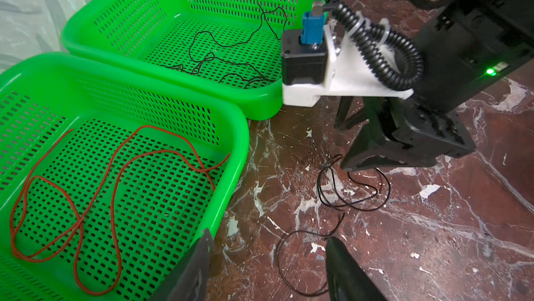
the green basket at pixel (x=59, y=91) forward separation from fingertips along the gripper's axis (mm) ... 259
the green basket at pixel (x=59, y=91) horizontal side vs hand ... left
